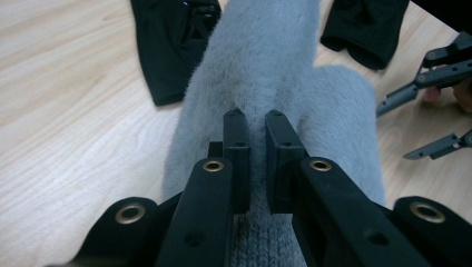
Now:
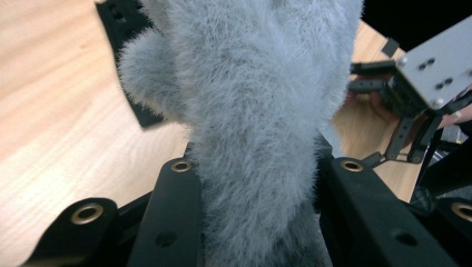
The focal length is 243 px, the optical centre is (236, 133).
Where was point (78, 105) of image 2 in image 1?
[91, 76]
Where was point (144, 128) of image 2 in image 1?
[158, 107]
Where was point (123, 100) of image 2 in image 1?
[139, 75]
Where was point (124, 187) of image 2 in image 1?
[126, 171]
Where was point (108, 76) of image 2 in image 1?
[128, 49]
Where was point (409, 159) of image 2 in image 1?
out of view
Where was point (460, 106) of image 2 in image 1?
out of view
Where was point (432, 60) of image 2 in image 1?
out of view
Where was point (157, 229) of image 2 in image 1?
on the gripper
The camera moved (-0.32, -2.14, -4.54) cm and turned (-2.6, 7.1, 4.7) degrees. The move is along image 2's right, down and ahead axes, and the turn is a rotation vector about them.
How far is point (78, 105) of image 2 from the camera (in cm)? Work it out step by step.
Same point in image 1: (91, 76)
Lens distortion: small
Without the rotation = (91, 76) rotated by (2.6, -7.1, -4.7) degrees = (39, 73)
Shift in x = 39 - 78 = -39 px
Pixels from centre = 39 - 236 = -197 px
Depth = (focal length × move right - pixels from centre × move ahead) / shift = (243 × (-0.32) - (-197) × (-4.54)) / (-39) = (-77.76 - 894.38) / (-39) = -972.14 / (-39) = 24.9 cm
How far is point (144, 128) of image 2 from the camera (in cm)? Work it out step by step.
Same point in image 1: (158, 107)
Lens distortion: small
Without the rotation = (158, 107) rotated by (2.6, -7.1, -4.7) degrees = (120, 102)
Shift in y = 102 - 128 = -26 px
Pixels from centre = 102 - 133 = -31 px
Depth = (focal length × move down - pixels from centre × move ahead) / shift = (243 × (-2.14) - (-31) × (-4.54)) / (-26) = (-520.02 - 140.74) / (-26) = -660.76 / (-26) = 25.4 cm
